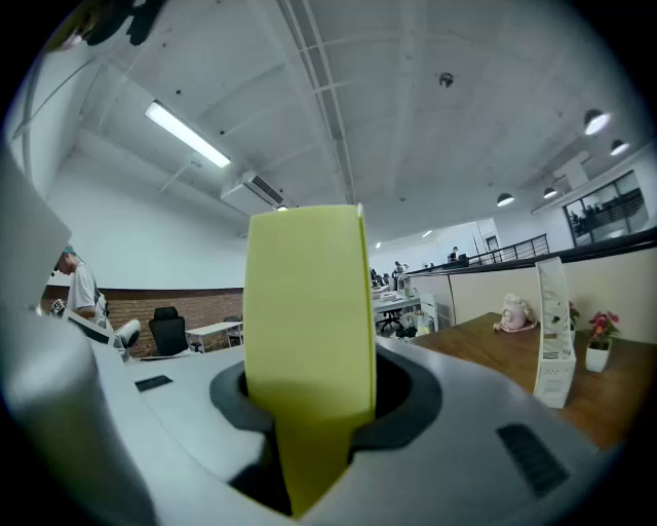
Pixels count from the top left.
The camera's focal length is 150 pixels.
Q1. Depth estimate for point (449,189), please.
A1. about 4048 millimetres

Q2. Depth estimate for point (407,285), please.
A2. about 2627 millimetres

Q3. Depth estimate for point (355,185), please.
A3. about 3914 millimetres

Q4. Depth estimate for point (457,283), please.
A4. about 1079 millimetres

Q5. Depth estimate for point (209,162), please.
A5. about 1900 millimetres

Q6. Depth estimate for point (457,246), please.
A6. about 4889 millimetres

